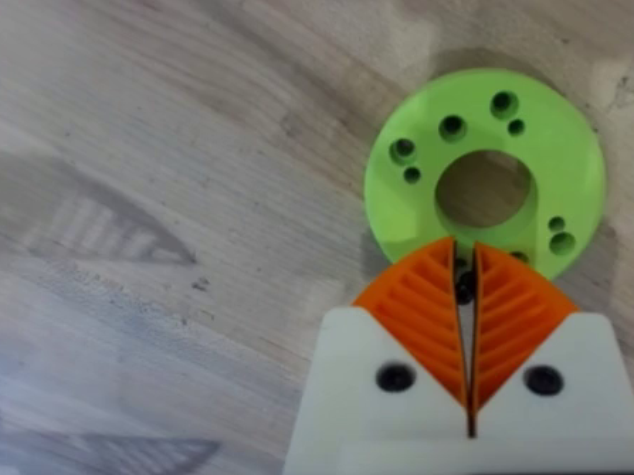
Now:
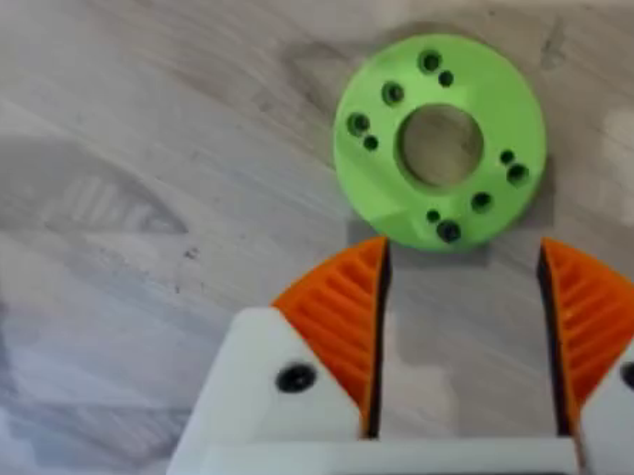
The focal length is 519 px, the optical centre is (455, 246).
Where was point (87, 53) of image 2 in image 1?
[75, 57]
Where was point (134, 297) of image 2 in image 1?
[134, 328]
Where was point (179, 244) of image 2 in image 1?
[186, 275]
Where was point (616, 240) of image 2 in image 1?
out of view
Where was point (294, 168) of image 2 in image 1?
[323, 199]
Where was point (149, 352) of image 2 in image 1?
[152, 384]
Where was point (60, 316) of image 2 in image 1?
[48, 346]
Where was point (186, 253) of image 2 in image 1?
[194, 284]
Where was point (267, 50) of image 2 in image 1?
[297, 66]
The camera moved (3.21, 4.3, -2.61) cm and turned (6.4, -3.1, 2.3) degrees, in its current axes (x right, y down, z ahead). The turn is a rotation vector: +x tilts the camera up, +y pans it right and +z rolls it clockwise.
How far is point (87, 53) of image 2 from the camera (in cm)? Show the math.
Same point in image 1: (75, 57)
Lens distortion: small
Without the rotation = (75, 57) rotated by (-6.4, 3.1, -2.3) degrees = (122, 140)
Shift in y = 140 - 53 = 87 px
Pixels from centre = 140 - 246 = -106 px
Depth = (focal length * move down - pixels from centre * move ahead) / shift = (519 * 4.3 - (-106) * (-2.61)) / 87 = (2231.7 - 276.66) / 87 = 1955.04 / 87 = 22.5 cm
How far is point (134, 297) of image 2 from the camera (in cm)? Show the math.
Same point in image 1: (134, 328)
Lens distortion: small
Without the rotation = (134, 328) rotated by (-6.4, 3.1, -2.3) degrees = (169, 397)
Shift in y = 397 - 297 = 100 px
Pixels from centre = 397 - 246 = 151 px
Depth = (focal length * move down - pixels from centre * move ahead) / shift = (519 * 4.3 - 151 * (-2.61)) / 100 = (2231.7 - (-394.11)) / 100 = 2625.81 / 100 = 26.3 cm
